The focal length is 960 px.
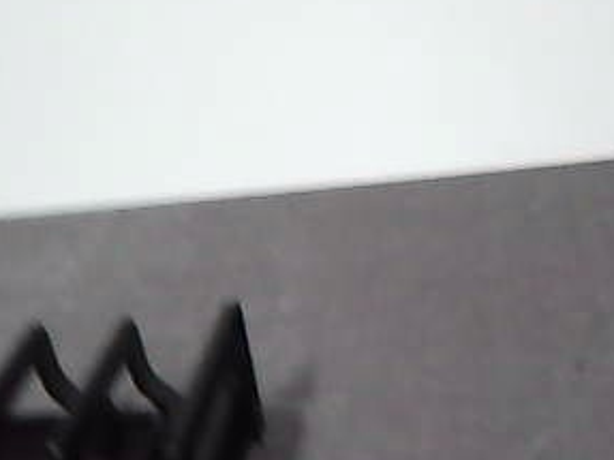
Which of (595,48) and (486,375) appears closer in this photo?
(486,375)

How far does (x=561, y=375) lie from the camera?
1.648 feet

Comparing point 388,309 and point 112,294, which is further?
point 112,294

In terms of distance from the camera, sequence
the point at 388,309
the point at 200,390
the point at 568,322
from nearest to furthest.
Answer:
the point at 200,390 → the point at 568,322 → the point at 388,309

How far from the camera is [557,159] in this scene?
2.517 feet

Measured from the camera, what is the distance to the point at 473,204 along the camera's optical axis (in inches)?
28.25

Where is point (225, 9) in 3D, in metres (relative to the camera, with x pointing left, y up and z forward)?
(0.060, 0.164, 0.741)

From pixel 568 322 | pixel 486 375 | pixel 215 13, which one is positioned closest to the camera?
pixel 486 375

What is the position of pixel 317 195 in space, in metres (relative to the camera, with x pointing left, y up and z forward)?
(-0.009, 0.027, 0.769)

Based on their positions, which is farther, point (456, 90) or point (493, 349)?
point (456, 90)

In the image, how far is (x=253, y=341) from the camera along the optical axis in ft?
1.89

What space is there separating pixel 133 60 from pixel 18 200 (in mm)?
162

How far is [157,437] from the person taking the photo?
1.503 ft

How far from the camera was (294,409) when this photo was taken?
505 millimetres

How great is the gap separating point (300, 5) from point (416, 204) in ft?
0.56

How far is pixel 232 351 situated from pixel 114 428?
0.248ft

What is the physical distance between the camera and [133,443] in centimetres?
46.7

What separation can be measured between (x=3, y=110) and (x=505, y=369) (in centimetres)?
47.8

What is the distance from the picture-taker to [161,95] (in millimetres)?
774

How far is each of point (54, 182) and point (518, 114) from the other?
382 millimetres

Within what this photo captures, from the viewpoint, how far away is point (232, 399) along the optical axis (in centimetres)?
45.7

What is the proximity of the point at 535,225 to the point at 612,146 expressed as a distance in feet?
0.45

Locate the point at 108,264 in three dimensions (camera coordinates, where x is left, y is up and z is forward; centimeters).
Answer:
(14.4, -2.5, 70.4)
